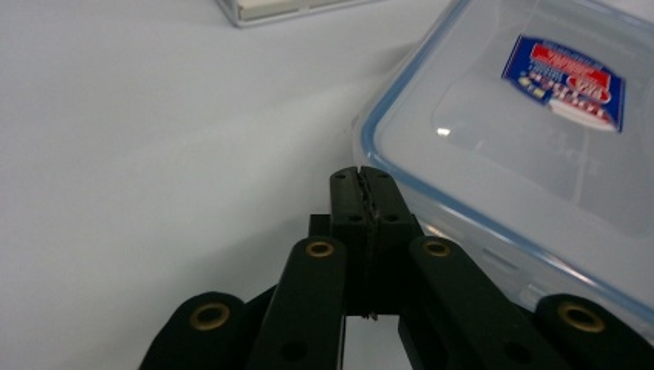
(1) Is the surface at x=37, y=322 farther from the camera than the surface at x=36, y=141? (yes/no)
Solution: no
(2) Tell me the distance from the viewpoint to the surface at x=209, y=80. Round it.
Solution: 22 cm
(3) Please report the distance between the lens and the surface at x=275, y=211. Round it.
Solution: 17 cm
